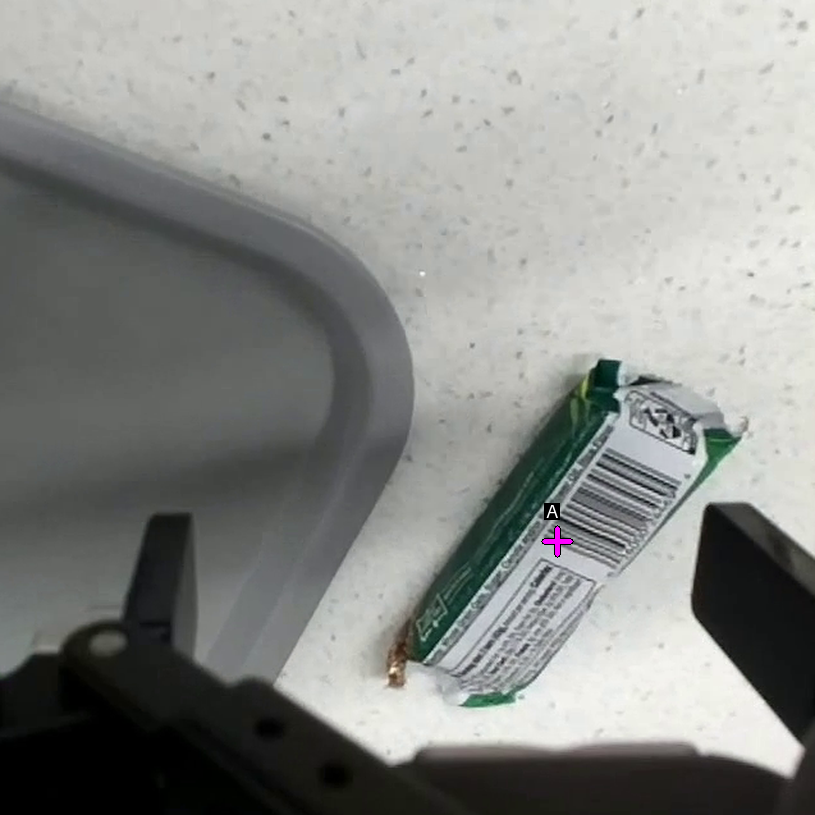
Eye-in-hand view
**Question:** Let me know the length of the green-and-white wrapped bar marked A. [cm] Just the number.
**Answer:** 11.3

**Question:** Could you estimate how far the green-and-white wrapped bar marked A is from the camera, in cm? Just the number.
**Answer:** 26.4

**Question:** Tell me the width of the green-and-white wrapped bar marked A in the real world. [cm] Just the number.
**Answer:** 4.1

